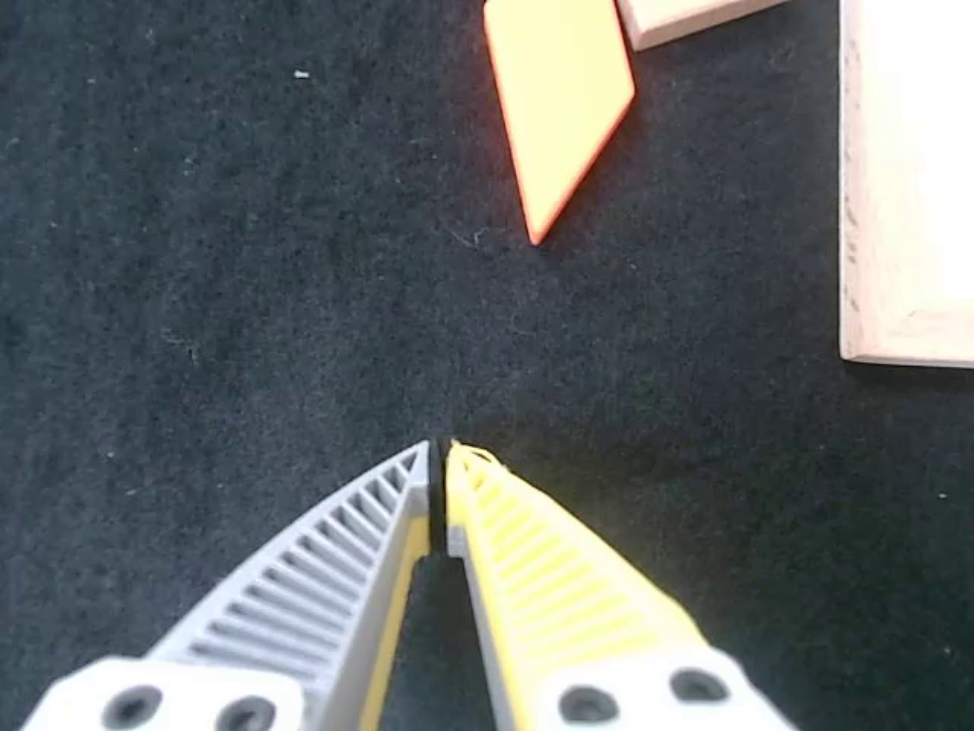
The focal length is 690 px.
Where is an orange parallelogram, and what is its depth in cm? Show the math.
Position in the image: (560, 99)
Edge pixels: (506, 123), (634, 96)
Apparent size = √((634 − 506)² + (123 − 96)²) = 131 px
Real size ≈ 2.4 cm
Distance from the camera = focal length × real size / apparent size = 690 × 2.4 / 131 = 12.6 cm
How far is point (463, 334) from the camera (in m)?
0.14
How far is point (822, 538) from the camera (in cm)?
12.6
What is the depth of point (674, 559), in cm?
12.7
